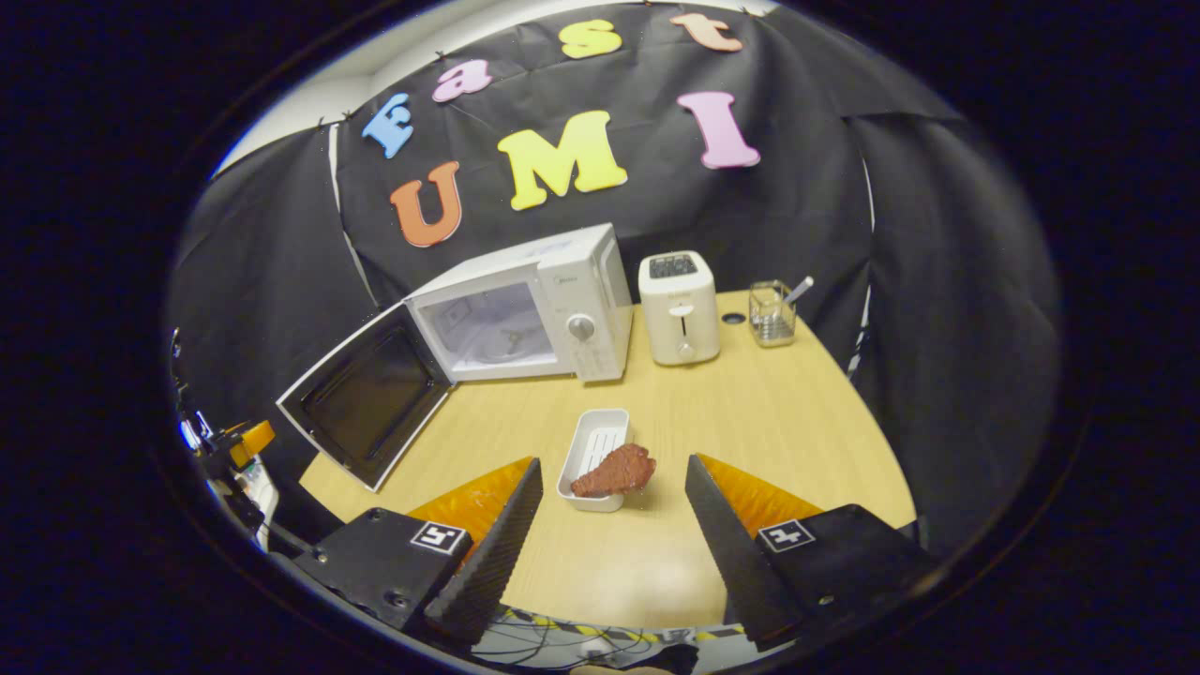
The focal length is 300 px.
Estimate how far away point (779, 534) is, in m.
0.06
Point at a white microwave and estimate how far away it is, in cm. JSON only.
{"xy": [586, 272], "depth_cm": 40.3}
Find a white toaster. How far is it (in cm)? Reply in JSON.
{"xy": [677, 305], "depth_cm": 45.3}
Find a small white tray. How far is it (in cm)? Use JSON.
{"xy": [590, 448], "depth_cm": 38.0}
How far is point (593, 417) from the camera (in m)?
0.42
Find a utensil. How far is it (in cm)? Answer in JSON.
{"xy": [801, 291], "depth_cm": 39.5}
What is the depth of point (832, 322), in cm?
78.5
